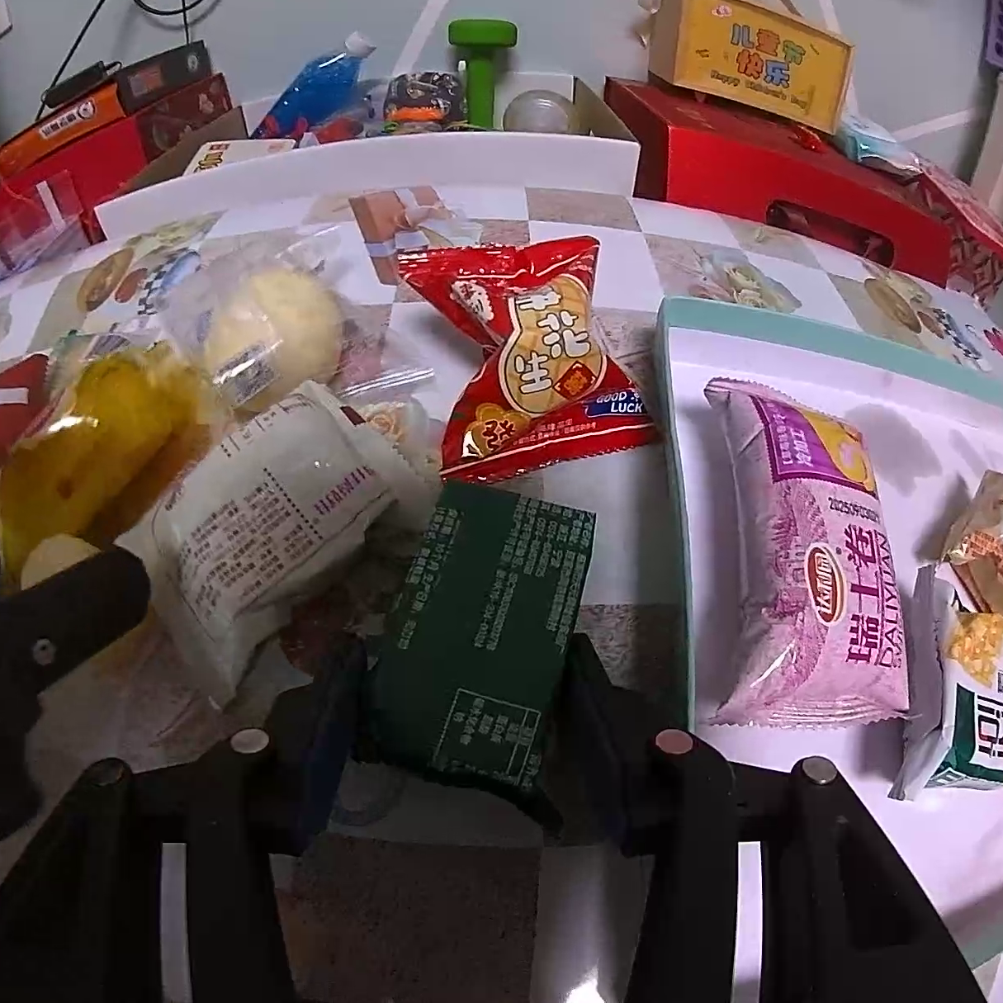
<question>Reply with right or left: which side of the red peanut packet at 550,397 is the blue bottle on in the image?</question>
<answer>left</answer>
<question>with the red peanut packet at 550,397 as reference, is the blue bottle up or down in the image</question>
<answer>up</answer>
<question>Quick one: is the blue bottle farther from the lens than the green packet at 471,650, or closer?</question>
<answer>farther</answer>
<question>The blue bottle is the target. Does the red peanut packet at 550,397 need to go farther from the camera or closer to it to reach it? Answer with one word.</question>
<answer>farther</answer>
